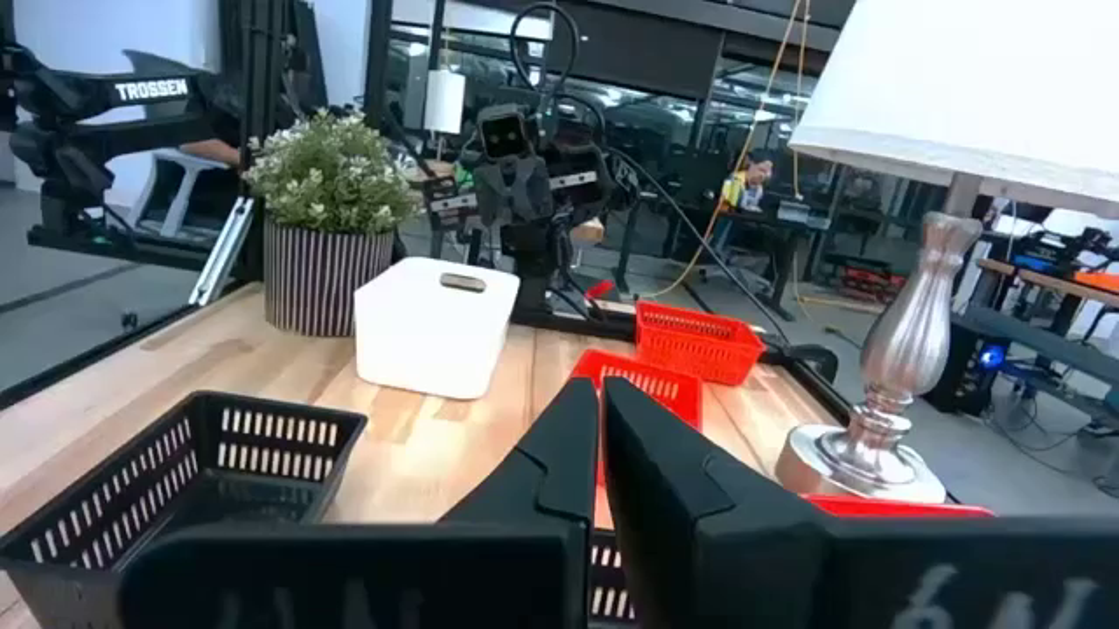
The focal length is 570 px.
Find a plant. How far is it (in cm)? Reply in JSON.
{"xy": [324, 175], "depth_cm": 56.8}
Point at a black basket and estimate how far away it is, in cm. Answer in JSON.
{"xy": [238, 456], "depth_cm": 37.0}
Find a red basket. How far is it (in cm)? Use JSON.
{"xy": [701, 343], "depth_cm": 66.6}
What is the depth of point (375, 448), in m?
0.433
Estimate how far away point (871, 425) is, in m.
0.464
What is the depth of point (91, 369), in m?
0.466
